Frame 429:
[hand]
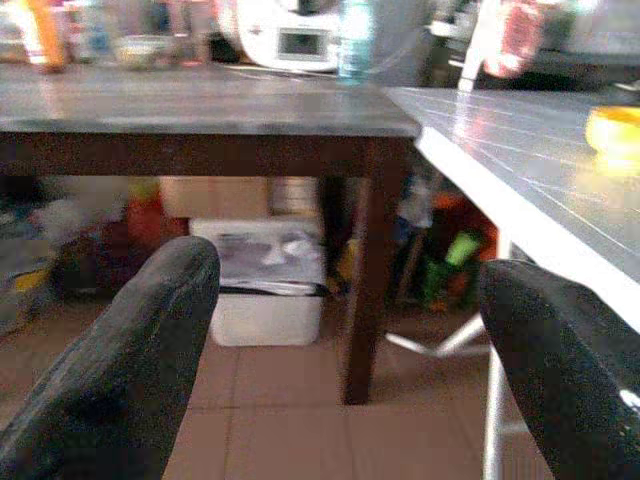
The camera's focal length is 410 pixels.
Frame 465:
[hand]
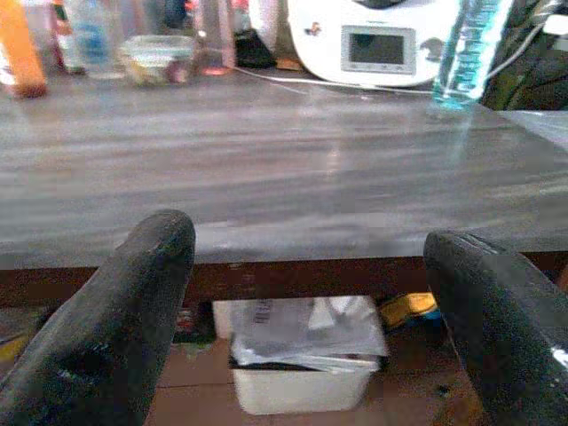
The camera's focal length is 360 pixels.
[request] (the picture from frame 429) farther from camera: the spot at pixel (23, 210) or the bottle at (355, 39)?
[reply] the spot at pixel (23, 210)
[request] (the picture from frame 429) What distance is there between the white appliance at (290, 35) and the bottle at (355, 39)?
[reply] approximately 6.9 in
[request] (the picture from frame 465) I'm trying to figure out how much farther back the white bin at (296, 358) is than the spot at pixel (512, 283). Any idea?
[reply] approximately 25.0 in
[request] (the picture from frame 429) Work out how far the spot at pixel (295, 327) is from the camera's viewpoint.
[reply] approximately 43.7 in
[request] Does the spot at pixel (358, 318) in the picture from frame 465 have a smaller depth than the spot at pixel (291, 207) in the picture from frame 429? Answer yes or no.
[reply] yes
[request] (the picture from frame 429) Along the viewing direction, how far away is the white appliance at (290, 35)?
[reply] approximately 36.3 in
